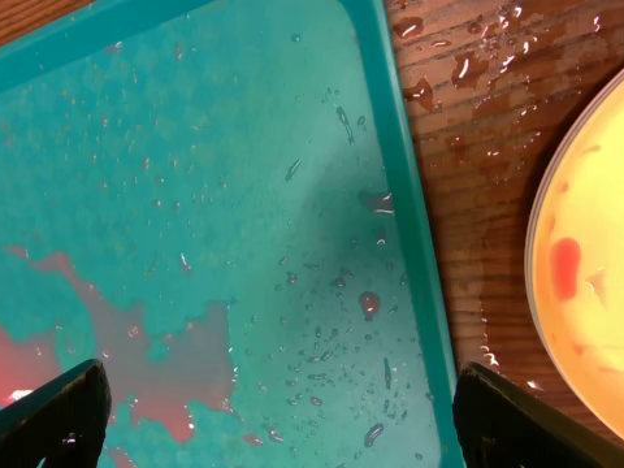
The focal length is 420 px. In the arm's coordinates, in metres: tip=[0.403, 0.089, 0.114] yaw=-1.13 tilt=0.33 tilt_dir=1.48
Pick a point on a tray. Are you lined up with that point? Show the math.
Tray: at (297, 234)
Spot straight below the gripper: (351, 244)
Offset right in the image ≈ -0.027 m
Offset up in the image ≈ 0.003 m
Image right, in the arm's axes = (cos(yaw), sin(yaw)) = (cos(-1.13), sin(-1.13)) = (0.427, -0.904)
Image up, in the arm's axes = (-sin(yaw), cos(yaw)) = (0.904, 0.427)
Move = offset right * image right + offset up * image up = -0.027 * (0.427, -0.904) + 0.003 * (0.904, 0.427) = (-0.009, 0.026) m
New position = tip + move = (0.403, 0.089) + (-0.009, 0.026) = (0.394, 0.115) m
Length of the move = sqrt((-0.009)^2 + 0.026^2) = 0.028 m
Lined up (within 0.02 m)? 0.028 >= 0.02, so no
